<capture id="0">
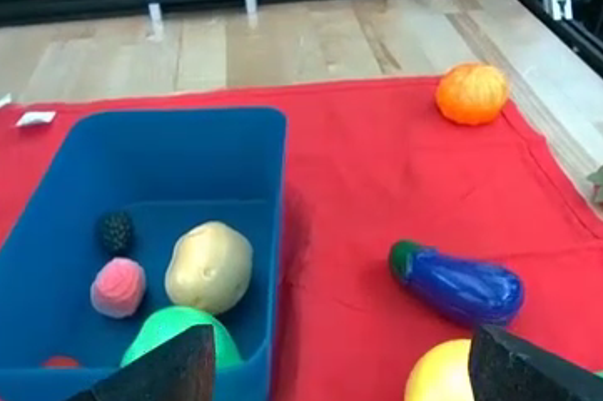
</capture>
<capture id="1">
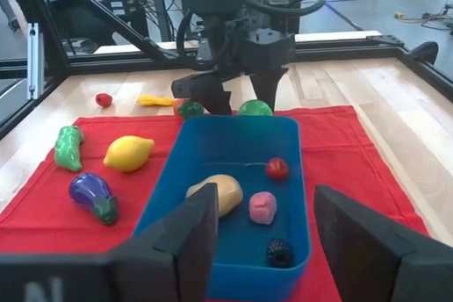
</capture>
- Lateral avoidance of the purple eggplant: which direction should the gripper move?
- right
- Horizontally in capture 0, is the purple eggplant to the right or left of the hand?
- right
